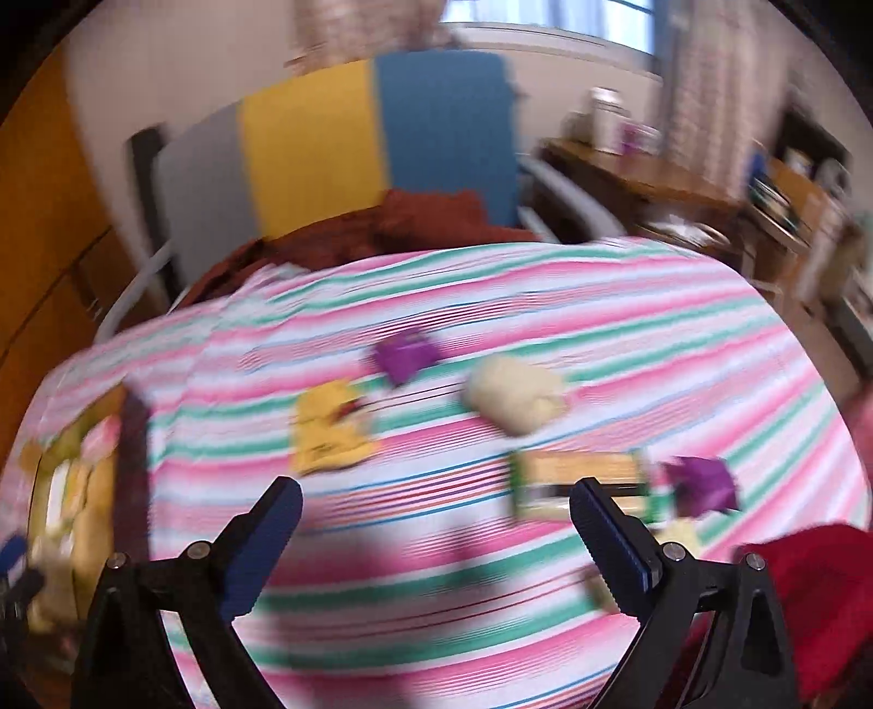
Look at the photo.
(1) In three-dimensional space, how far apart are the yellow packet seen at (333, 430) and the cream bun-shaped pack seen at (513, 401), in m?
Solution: 0.134 m
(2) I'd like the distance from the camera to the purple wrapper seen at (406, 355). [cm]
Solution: 29.4 cm
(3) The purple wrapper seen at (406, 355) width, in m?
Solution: 0.057 m
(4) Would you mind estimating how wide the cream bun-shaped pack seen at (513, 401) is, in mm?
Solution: 78 mm
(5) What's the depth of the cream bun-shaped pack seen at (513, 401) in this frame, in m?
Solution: 0.244 m
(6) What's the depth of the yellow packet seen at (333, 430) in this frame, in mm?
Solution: 238 mm
